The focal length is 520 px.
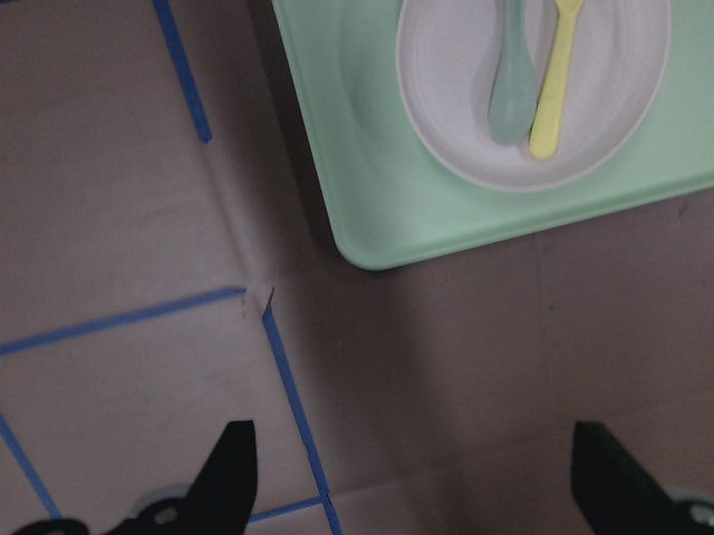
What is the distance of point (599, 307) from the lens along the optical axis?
1.547 feet

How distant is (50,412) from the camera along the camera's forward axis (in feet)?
1.418

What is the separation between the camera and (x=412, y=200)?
16.15 inches

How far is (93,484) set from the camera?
1.517 ft

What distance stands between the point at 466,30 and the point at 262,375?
317 millimetres

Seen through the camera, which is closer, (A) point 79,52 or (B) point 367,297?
(A) point 79,52

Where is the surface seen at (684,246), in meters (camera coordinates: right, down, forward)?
(0.291, -0.020, 0.463)

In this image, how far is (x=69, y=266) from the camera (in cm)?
39.3

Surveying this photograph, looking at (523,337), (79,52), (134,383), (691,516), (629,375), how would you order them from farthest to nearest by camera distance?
(629,375)
(523,337)
(134,383)
(79,52)
(691,516)

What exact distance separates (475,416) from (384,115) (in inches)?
11.55

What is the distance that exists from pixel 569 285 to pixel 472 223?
113mm

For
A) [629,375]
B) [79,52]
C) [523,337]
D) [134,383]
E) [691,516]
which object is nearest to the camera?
[691,516]

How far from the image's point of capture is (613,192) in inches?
17.01

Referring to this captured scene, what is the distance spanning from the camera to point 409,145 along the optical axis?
0.395 metres

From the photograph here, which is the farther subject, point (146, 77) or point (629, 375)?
point (629, 375)

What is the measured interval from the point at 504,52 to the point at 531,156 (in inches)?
3.22

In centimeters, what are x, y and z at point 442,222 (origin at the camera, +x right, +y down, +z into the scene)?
(6.7, -3.8, 42.0)

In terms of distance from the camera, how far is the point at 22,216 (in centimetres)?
37.6

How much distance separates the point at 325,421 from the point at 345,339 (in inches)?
3.36

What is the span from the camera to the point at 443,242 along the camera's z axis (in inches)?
16.75

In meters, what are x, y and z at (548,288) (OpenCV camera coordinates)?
(0.166, 0.017, 0.457)

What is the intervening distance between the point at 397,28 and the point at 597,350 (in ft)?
1.122
